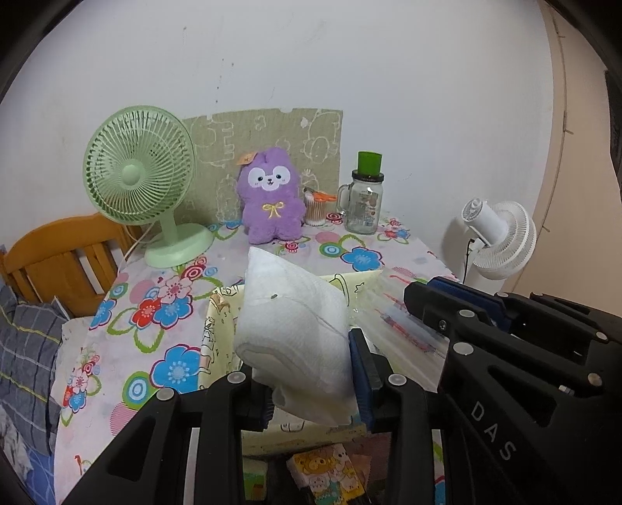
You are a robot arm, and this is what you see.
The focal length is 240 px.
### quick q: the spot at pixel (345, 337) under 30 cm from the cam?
Yes.

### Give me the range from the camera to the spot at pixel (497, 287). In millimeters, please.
Roughly 1092 mm.

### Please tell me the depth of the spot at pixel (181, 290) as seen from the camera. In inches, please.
Roughly 15 in.

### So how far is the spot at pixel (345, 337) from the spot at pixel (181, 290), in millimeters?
Roughly 367 mm.

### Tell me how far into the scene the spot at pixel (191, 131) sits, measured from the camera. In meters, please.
Roughly 0.44 m.

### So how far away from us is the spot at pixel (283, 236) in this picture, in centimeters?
Roughly 50 cm.

